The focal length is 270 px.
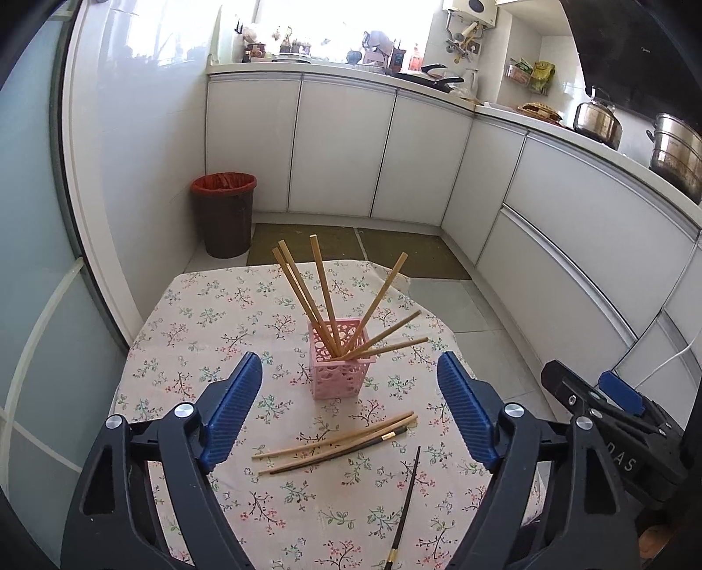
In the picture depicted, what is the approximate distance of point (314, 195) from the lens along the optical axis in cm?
120.4

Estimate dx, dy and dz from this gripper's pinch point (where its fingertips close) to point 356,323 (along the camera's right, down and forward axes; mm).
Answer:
(8, 17, 243)

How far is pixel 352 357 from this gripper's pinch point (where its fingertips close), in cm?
19.5

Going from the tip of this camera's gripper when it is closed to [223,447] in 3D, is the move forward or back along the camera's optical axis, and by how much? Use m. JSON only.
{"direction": "back", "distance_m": 0.062}

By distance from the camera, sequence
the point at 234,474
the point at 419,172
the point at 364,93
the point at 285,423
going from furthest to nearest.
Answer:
the point at 419,172
the point at 364,93
the point at 285,423
the point at 234,474

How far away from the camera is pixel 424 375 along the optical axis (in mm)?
433

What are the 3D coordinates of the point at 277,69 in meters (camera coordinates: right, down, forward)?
(-0.289, -0.854, 0.785)

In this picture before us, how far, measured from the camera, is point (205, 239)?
3.251 feet

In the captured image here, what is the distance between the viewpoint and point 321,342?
0.37 metres

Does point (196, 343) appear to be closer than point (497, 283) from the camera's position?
Yes

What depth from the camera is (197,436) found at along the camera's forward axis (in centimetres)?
6.4

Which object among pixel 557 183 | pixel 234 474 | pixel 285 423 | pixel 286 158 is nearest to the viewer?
pixel 234 474

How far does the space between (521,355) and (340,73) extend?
4.307ft

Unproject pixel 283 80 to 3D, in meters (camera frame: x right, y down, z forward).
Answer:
(-0.272, -0.825, 0.832)

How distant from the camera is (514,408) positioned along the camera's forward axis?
0.226 ft

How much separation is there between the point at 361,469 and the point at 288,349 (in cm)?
22.8

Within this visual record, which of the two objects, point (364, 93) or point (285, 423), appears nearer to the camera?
point (285, 423)

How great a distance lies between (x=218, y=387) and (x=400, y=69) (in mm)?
1812

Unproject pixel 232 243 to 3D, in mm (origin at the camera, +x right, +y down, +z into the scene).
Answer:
(-475, -172, 1000)

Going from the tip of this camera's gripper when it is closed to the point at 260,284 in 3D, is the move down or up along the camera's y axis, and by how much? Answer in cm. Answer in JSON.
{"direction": "up", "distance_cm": 3.7}

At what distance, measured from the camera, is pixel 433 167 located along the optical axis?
46.42 inches

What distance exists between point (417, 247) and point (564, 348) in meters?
0.87

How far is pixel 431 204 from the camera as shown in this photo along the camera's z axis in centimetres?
132.2

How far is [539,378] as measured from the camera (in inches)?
29.32

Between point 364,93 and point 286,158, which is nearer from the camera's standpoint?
point 364,93

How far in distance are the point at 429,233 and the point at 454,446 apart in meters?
1.26

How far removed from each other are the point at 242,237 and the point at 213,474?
0.93 m
